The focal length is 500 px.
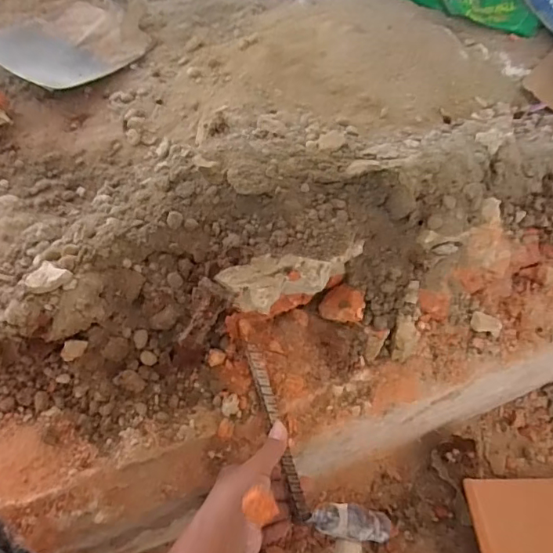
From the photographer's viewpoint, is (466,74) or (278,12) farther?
(278,12)

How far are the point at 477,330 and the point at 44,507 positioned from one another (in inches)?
20.06

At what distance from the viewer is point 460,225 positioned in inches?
23.11

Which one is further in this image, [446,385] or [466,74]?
[466,74]

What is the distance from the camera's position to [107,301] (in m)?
0.517

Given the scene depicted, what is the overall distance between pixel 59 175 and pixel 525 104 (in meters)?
0.648

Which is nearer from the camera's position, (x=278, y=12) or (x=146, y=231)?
(x=146, y=231)

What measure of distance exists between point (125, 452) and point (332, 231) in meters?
0.308

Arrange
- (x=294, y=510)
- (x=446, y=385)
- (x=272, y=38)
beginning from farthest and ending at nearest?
(x=272, y=38)
(x=446, y=385)
(x=294, y=510)

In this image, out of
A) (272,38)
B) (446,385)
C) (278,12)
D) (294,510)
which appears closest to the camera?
(294,510)

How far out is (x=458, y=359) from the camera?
600 mm

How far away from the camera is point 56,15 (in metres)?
0.798

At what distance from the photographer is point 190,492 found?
20.00 inches

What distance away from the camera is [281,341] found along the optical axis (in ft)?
1.878

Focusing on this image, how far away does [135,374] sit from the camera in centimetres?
51.3

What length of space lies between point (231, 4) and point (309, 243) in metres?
0.575

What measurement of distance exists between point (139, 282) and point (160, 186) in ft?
0.368

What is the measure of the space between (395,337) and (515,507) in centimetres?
36.4

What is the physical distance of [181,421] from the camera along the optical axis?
516mm

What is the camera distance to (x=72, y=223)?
1.836 ft

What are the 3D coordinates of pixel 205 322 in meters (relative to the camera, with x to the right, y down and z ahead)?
(-0.073, 0.047, 0.513)

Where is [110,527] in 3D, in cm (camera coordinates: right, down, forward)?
(-16.6, 25.0, 49.1)

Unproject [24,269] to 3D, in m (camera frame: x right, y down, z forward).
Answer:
(-0.269, -0.007, 0.529)
